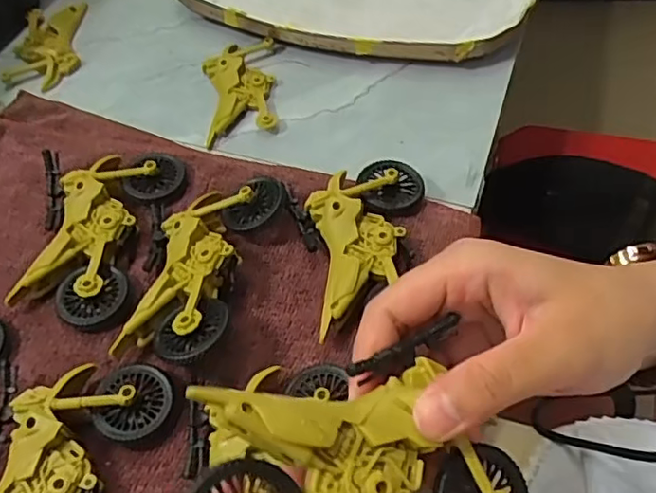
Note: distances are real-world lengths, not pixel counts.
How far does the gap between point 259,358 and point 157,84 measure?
0.235 metres

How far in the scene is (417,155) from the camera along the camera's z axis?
391 millimetres

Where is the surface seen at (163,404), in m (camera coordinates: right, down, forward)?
(-0.075, 0.072, 0.280)

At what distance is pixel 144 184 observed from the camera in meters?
0.360

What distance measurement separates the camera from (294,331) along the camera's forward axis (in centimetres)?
30.9

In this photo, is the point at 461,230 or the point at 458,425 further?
the point at 461,230

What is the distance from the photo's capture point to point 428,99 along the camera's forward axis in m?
0.428

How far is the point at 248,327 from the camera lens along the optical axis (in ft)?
1.017

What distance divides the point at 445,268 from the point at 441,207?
138mm

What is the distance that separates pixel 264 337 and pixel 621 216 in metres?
0.517

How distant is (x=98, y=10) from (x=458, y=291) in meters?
0.412

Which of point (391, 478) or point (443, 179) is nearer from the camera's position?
point (391, 478)

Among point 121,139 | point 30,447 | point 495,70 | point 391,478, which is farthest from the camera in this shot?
point 495,70

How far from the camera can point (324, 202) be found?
33.4 cm

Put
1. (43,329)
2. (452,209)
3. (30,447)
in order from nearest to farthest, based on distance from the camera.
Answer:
(30,447) < (43,329) < (452,209)

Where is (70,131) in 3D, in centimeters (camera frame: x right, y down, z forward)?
(-16.9, -7.6, 40.2)

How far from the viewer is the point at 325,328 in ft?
0.971

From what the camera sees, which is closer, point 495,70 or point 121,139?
point 121,139

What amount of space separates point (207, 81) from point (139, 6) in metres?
0.121

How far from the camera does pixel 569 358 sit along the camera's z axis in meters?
0.197

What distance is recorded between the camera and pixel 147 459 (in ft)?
0.896

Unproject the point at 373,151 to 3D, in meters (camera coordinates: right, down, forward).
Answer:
(0.030, -0.061, 0.394)

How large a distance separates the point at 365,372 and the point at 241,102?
0.836 feet
